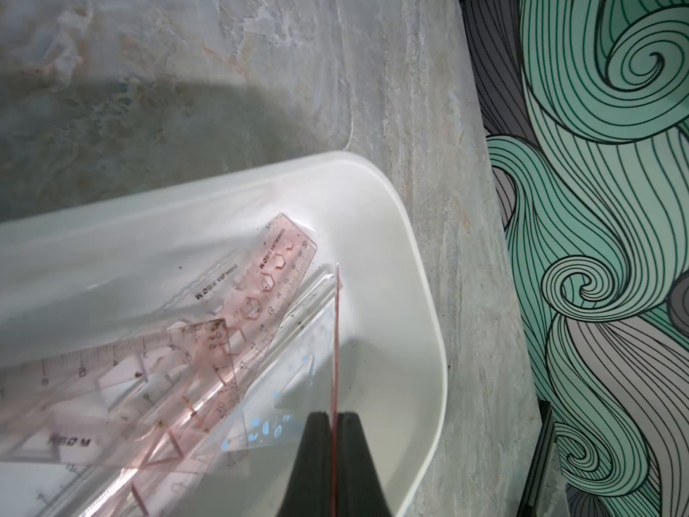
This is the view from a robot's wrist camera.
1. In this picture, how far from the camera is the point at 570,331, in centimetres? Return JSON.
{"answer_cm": 54.4}
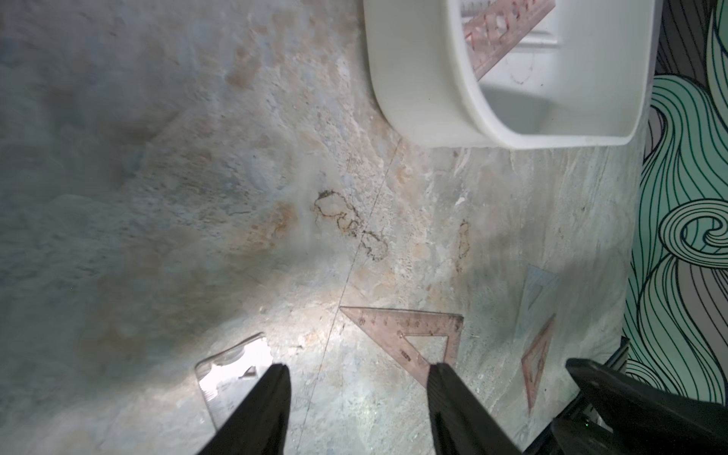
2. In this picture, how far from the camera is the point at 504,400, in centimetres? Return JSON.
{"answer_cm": 26.7}
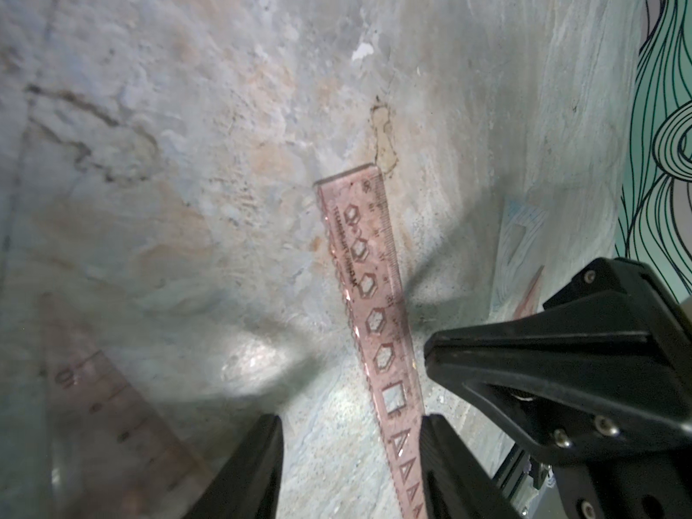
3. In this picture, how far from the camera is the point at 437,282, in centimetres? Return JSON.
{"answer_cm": 15.2}
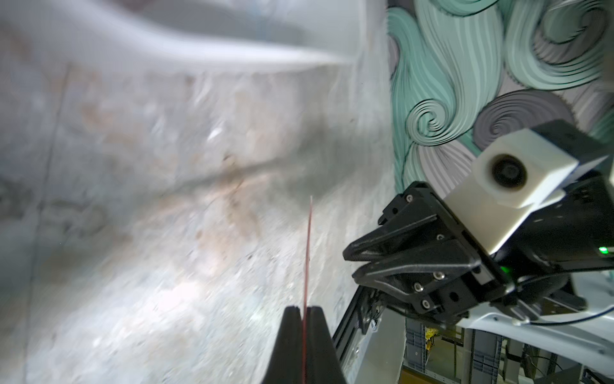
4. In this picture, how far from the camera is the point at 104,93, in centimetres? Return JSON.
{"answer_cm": 10.4}
